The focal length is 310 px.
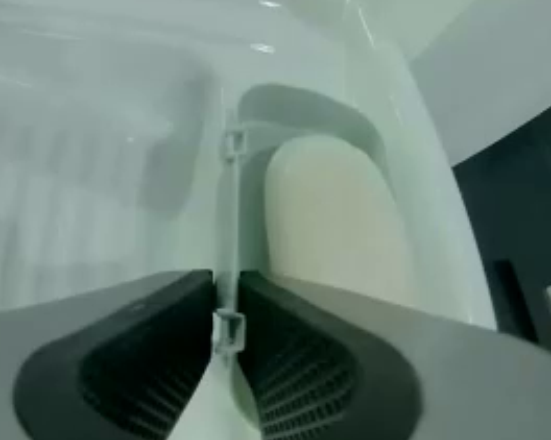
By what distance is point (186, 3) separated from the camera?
0.130 meters

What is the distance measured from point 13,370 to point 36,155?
0.117 metres

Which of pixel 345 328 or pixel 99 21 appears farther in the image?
pixel 99 21

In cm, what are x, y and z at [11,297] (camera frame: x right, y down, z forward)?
(-11.7, 4.4, 12.1)

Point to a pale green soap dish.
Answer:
(328,190)

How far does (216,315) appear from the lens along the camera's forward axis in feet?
0.380

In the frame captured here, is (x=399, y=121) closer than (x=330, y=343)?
No

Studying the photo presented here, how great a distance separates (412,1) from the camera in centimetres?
15.8

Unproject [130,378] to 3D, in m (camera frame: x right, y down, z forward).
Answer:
(-0.035, 0.043, 0.078)

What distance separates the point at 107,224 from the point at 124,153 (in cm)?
3.7

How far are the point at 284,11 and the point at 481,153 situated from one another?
363mm

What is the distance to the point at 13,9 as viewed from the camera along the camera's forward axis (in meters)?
0.095

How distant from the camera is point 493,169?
1.255 feet

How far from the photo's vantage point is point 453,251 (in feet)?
0.461

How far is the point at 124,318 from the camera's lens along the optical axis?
3.14 inches

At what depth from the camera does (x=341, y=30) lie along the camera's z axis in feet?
0.556

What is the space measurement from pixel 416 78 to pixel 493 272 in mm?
354

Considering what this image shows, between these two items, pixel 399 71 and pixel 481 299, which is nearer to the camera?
pixel 481 299
